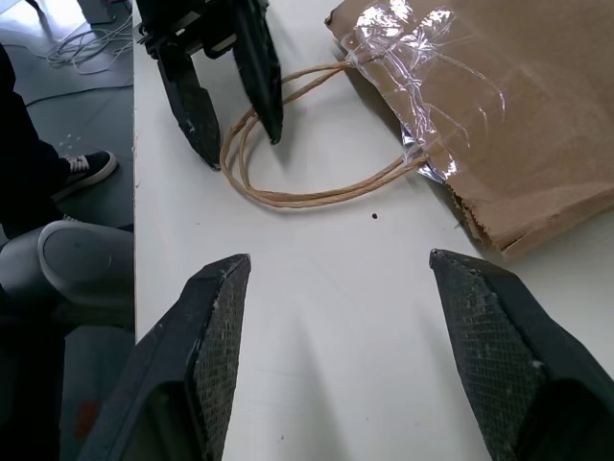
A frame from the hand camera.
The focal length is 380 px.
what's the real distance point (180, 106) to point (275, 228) About 86 mm apart.
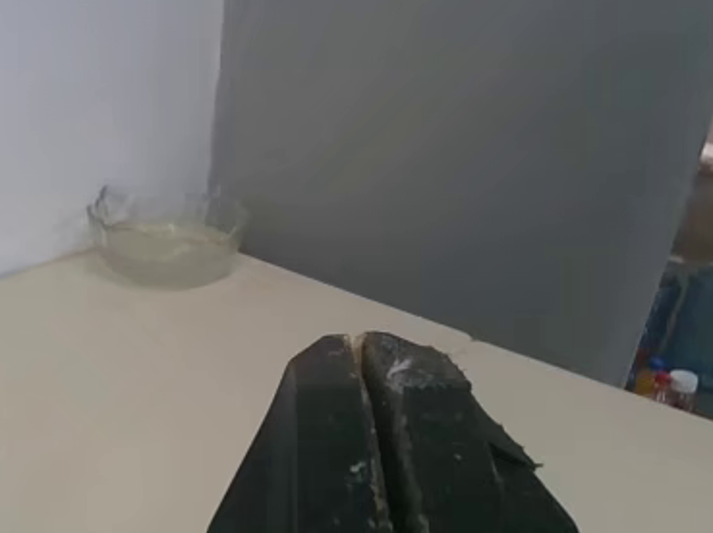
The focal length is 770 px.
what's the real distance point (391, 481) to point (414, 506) About 5 mm apart.
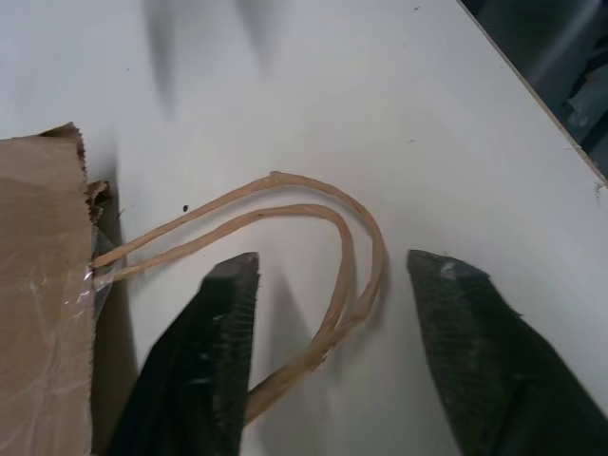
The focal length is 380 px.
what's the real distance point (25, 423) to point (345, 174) About 125 mm apart.
